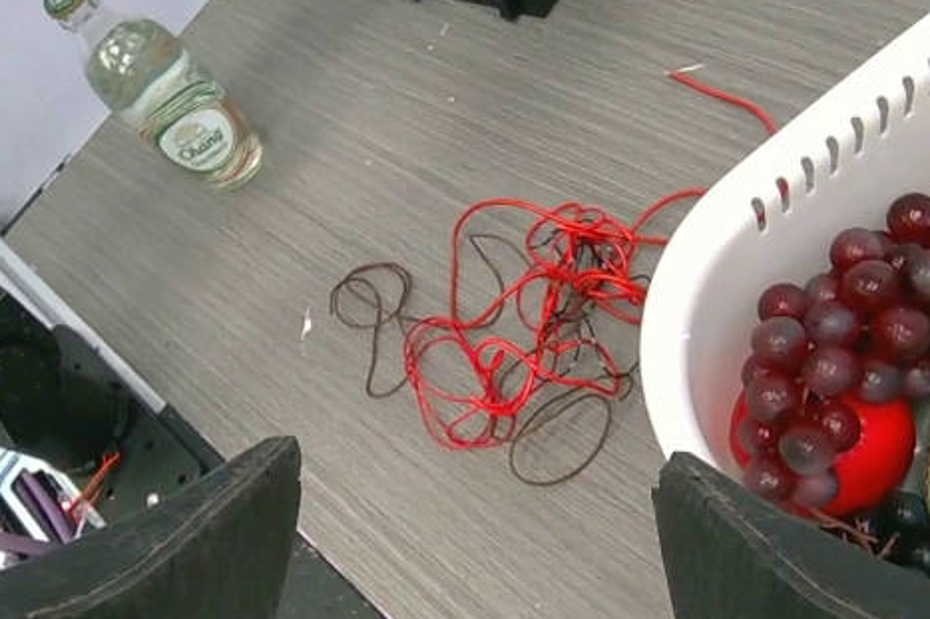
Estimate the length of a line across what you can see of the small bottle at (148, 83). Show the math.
Real span ≈ 6.2 cm
Edges: (117, 115), (185, 47)
Apparent span = √((185 − 117)² + (115 − 47)²) = 96 px
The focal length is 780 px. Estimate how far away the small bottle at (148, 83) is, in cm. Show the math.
Distance = focal length × real span ÷ apparent span = 780 × 6.2 ÷ 96 = 50.4 cm
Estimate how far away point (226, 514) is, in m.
0.110
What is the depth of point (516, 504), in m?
0.423
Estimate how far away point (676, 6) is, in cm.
50.9
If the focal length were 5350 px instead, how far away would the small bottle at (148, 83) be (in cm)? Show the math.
Distance = focal length × real span ÷ apparent span = 5350 × 6.2 ÷ 96 = 345.5 cm
